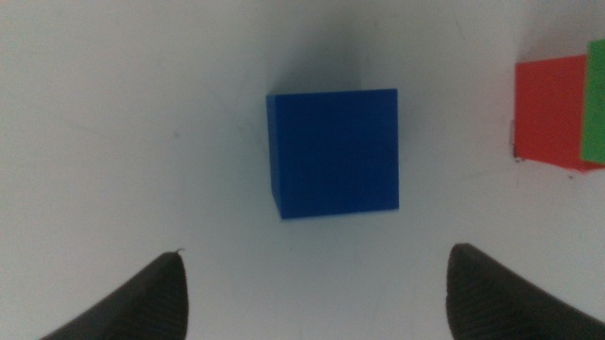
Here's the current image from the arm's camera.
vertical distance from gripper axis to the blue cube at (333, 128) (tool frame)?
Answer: 0.023 m up
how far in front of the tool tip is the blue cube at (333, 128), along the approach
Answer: 0.066 m
